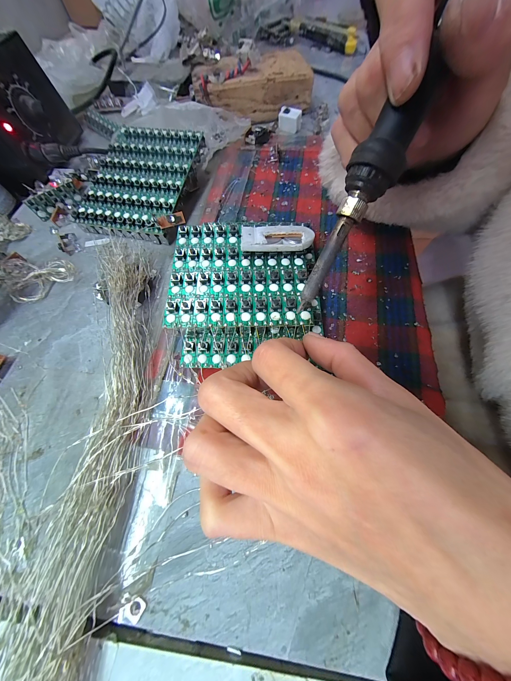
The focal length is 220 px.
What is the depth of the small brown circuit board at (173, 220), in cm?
19.0
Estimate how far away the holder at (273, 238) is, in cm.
15.3
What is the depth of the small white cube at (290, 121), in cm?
27.5
